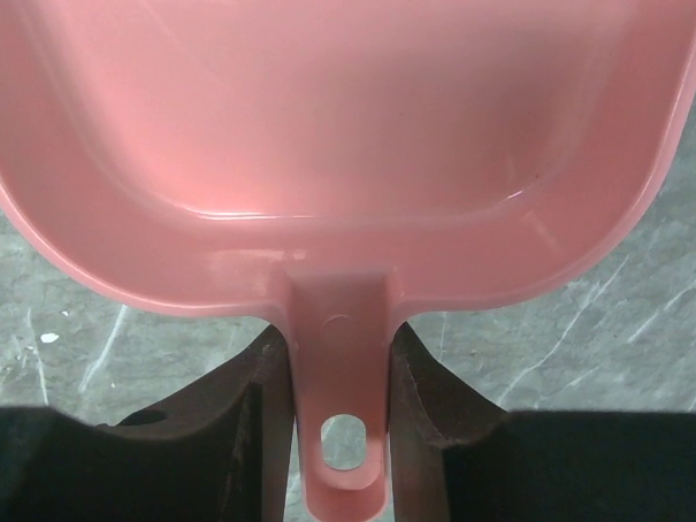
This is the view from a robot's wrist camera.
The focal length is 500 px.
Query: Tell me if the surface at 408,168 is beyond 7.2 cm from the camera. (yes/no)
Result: Yes
